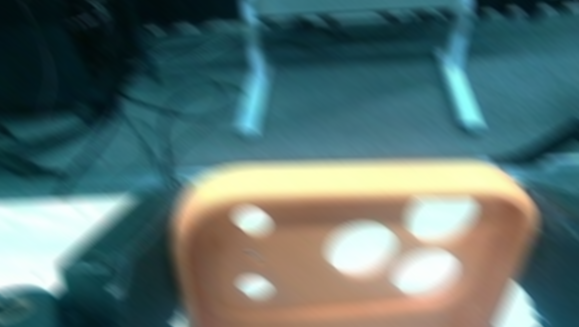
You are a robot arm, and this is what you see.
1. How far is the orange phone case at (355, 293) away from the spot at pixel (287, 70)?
approx. 67.3 in
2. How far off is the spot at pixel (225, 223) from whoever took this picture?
approx. 3.3 in
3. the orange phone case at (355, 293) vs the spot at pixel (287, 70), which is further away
the spot at pixel (287, 70)
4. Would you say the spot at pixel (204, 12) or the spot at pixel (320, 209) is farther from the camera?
the spot at pixel (204, 12)
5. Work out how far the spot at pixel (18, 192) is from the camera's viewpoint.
approx. 53.0 in
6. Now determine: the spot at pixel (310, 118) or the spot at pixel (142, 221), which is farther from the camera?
the spot at pixel (310, 118)
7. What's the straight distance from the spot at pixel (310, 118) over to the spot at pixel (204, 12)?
approx. 35.3 in
